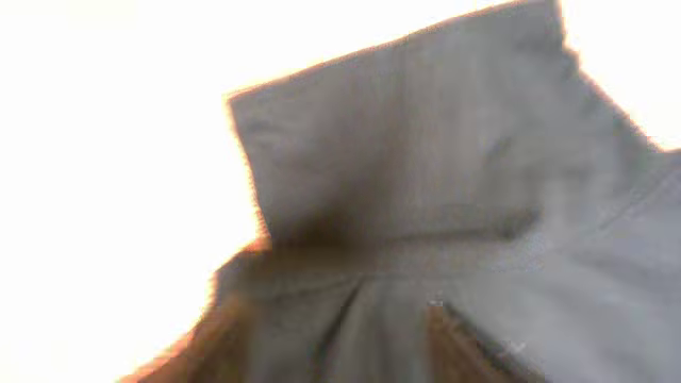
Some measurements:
The sideways and vertical offset from the gripper's axis to the black fabric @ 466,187 is 5.6 cm right and 0.6 cm up.
The black fabric is at a depth of 15.4 cm.
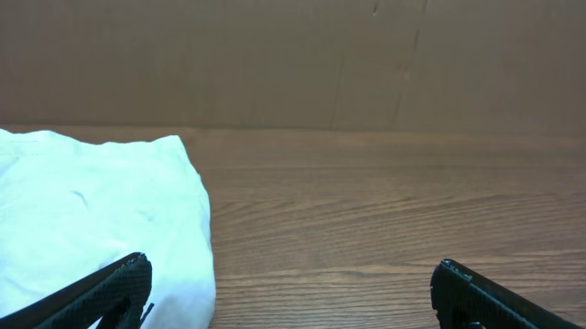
The light blue cloth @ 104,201 is at a depth of 26.0 cm.
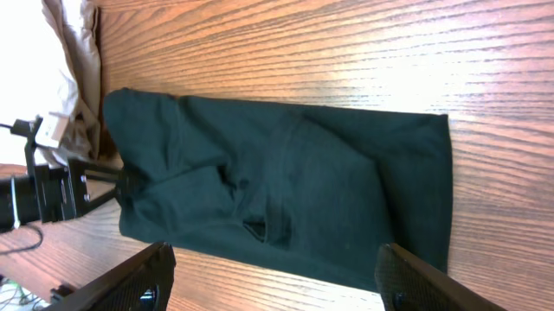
The black fabric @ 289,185 is at a depth of 25.7 cm.
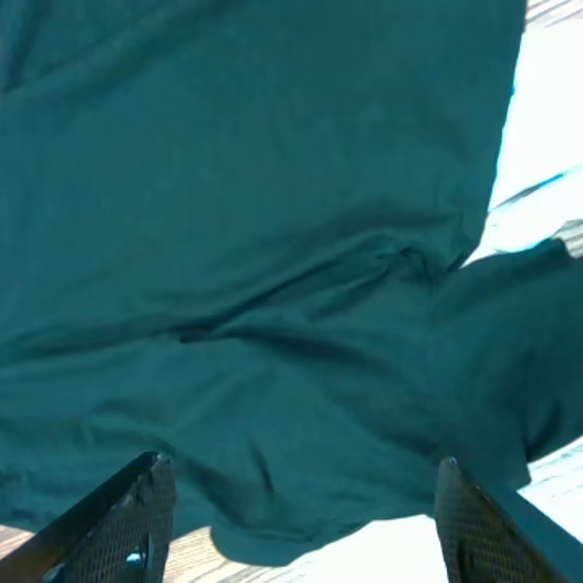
The black fabric @ 222,313 is at a depth of 40.9 cm.
